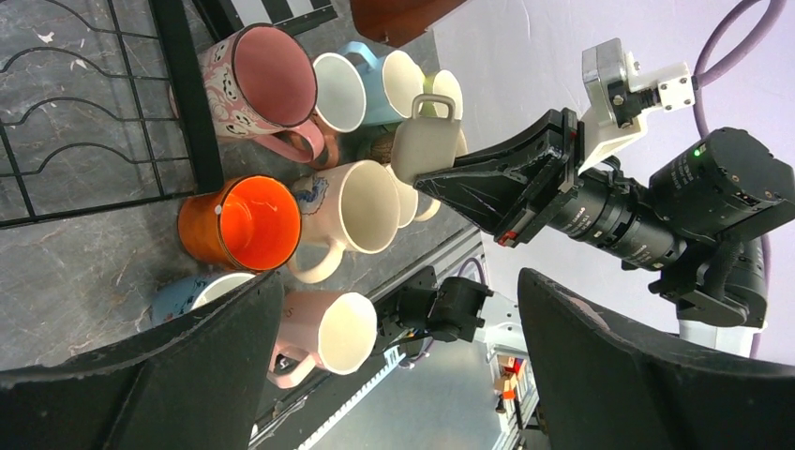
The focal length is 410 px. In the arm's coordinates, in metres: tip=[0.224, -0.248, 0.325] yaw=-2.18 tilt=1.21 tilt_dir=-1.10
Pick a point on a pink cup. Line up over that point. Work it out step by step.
Pink cup: at (258, 72)
Going straight down, the gripper lands at: (108, 269)
Error right in the picture ≈ 0.074 m
Error up in the picture ≈ 0.171 m
Picture right, in the arm's axes = (cos(yaw), sin(yaw)) = (cos(-2.18), sin(-2.18)) = (-0.572, -0.820)
Picture up, in the arm's axes = (-sin(yaw), cos(yaw)) = (0.820, -0.572)
Move = error right · picture right + error up · picture up = 0.074 · (-0.572, -0.820) + 0.171 · (0.820, -0.572) = (0.098, -0.158) m
Goal = tip + move = (0.224, -0.248) + (0.098, -0.158) = (0.322, -0.406) m
Distance to move = √(0.098² + (-0.158)²) = 0.186 m
Lined up to begin with (within 0.02 m)? 0.186 ≥ 0.02, so no
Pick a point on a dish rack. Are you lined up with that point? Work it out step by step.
Dish rack: at (103, 154)
Going straight down, the gripper lands at: (108, 269)
Error right in the picture ≈ -0.012 m
Error up in the picture ≈ 0.096 m
Picture right, in the arm's axes = (cos(yaw), sin(yaw)) = (cos(-2.18), sin(-2.18)) = (-0.572, -0.820)
Picture up, in the arm's axes = (-sin(yaw), cos(yaw)) = (0.820, -0.572)
Move = error right · picture right + error up · picture up = -0.012 · (-0.572, -0.820) + 0.096 · (0.820, -0.572) = (0.086, -0.045) m
Goal = tip + move = (0.224, -0.248) + (0.086, -0.045) = (0.310, -0.293) m
Distance to move = √(0.086² + (-0.045)²) = 0.097 m
Lined up (within 0.02 m)? 0.097 ≥ 0.02, so no
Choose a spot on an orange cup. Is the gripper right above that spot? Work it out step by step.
Orange cup: at (238, 224)
Going straight down, the gripper lands at: (108, 269)
Error right in the picture ≈ 0.109 m
Error up in the picture ≈ 0.045 m
Picture right, in the arm's axes = (cos(yaw), sin(yaw)) = (cos(-2.18), sin(-2.18)) = (-0.572, -0.820)
Picture up, in the arm's axes = (-sin(yaw), cos(yaw)) = (0.820, -0.572)
Move = error right · picture right + error up · picture up = 0.109 · (-0.572, -0.820) + 0.045 · (0.820, -0.572) = (-0.025, -0.115) m
Goal = tip + move = (0.224, -0.248) + (-0.025, -0.115) = (0.199, -0.363) m
Distance to move = √((-0.025)² + (-0.115)²) = 0.118 m
Lined up (within 0.02 m)? 0.118 ≥ 0.02, so no
